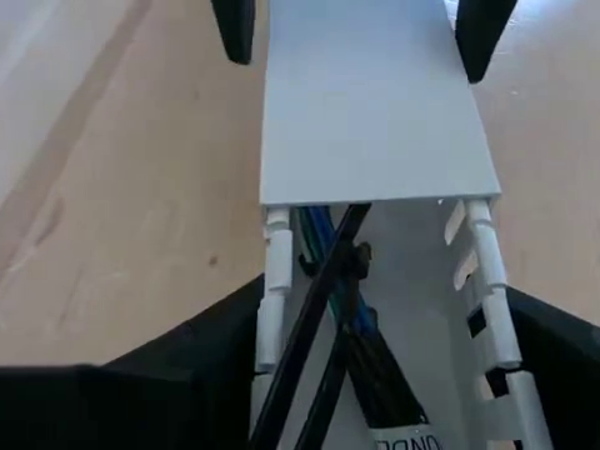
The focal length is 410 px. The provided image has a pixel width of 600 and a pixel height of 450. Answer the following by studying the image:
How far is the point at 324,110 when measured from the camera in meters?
0.101

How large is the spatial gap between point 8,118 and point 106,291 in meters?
0.093

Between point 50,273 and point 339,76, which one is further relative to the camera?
point 50,273

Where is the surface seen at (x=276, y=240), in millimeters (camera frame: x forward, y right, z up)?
(88, -5, -3)

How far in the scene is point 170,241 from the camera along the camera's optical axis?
0.137 m

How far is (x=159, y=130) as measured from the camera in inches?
6.40

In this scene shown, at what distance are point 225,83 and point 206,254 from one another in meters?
0.081

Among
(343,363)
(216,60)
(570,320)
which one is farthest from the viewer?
(216,60)

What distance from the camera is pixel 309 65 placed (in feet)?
0.354

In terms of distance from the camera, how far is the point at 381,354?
4.09 inches

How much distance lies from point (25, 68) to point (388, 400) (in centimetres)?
19.9

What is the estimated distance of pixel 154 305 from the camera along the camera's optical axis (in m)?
0.126

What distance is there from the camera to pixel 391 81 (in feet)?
0.342

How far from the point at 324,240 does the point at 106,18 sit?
16.9cm

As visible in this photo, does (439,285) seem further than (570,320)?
Yes

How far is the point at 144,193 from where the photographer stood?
0.148m

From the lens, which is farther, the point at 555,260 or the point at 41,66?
the point at 41,66

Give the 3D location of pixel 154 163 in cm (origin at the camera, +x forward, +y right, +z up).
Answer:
(15.4, -5.4, 2.3)

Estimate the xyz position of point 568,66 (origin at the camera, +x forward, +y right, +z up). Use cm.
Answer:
(17.3, 12.1, 7.2)

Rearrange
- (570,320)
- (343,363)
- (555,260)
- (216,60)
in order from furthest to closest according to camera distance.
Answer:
(216,60) > (555,260) > (343,363) > (570,320)

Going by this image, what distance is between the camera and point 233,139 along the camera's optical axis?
0.159 m

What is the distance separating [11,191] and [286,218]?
0.381ft

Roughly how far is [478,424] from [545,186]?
0.293 feet
